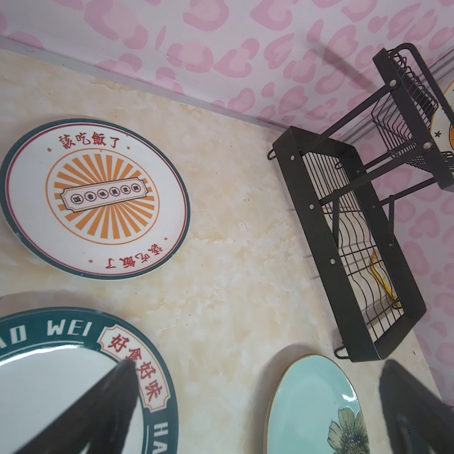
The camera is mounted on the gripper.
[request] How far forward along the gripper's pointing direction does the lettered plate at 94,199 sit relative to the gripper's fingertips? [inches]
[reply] Approximately 8.0 inches.
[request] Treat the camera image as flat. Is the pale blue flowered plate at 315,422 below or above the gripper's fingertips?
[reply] Below.
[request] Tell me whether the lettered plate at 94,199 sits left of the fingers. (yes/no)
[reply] Yes.
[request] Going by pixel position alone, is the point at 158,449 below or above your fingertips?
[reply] Below.
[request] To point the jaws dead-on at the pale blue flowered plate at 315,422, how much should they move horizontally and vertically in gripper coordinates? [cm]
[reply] Right by 8.5 centimetres and down by 29.8 centimetres.
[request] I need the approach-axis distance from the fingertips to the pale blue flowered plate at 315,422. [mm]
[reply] Approximately 142 millimetres.
